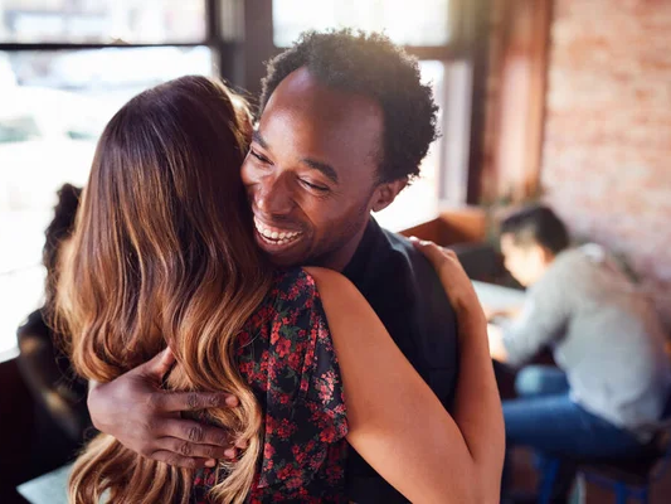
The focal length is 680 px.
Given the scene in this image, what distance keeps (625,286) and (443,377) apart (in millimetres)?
1398

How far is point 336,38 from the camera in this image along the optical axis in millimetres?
572

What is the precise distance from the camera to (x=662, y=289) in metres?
3.26

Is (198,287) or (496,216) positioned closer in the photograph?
(198,287)

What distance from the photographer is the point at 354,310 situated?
2.13 ft

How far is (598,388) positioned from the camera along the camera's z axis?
6.32 ft

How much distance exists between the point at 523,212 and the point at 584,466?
77 centimetres

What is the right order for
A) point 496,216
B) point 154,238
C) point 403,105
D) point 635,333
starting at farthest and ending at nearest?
point 496,216, point 635,333, point 154,238, point 403,105

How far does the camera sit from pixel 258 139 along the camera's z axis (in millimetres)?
622

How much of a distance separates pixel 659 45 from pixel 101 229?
303cm

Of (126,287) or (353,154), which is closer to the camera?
(353,154)

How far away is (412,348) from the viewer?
2.24 feet

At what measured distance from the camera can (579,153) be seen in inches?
133

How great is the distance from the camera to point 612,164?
3.27 metres

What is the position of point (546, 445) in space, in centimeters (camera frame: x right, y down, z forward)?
(61, 56, 198)

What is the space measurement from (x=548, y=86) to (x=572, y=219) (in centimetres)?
68

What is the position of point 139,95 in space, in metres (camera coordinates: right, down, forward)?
(-0.22, -0.17, 0.76)

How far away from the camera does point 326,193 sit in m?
0.60

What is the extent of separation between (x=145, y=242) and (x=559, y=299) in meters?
1.49

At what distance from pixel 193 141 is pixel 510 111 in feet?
9.10

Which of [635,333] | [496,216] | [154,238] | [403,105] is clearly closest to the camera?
[403,105]

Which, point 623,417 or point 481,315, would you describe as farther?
point 623,417

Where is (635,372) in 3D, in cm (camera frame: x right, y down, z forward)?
(83, 33, 188)
